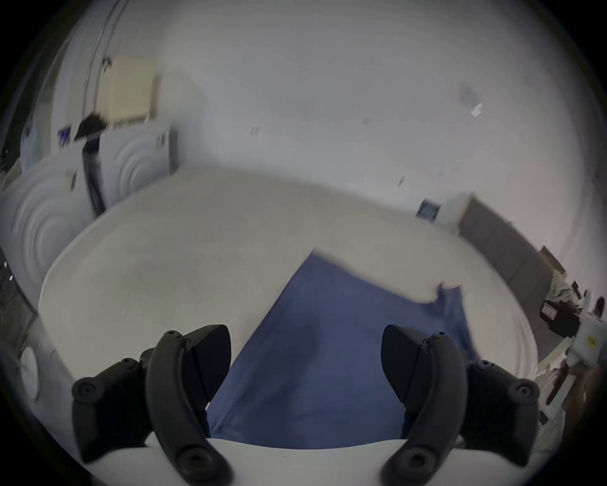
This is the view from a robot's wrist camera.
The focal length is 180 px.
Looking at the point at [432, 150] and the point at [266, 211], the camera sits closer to the point at [266, 211].
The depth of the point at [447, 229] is 1.024 m.
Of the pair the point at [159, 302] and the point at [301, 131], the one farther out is the point at [301, 131].
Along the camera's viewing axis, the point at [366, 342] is 0.327 m out.
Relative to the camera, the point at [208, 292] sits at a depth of 0.346 m.
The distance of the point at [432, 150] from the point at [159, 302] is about 1.480 m.
